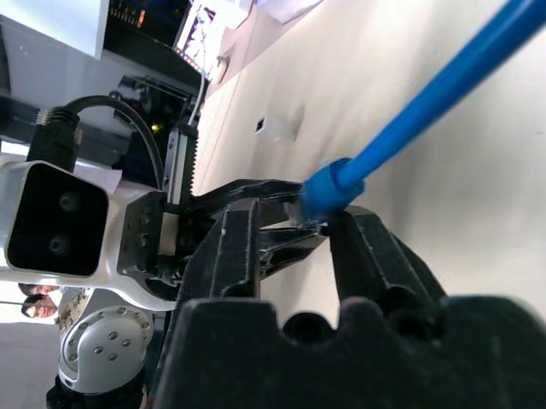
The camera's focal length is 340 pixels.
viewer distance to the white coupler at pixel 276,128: 11.6 inches
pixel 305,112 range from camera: 11.5 inches
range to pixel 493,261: 5.3 inches
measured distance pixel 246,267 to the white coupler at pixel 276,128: 9.3 inches
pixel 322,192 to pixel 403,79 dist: 6.1 inches
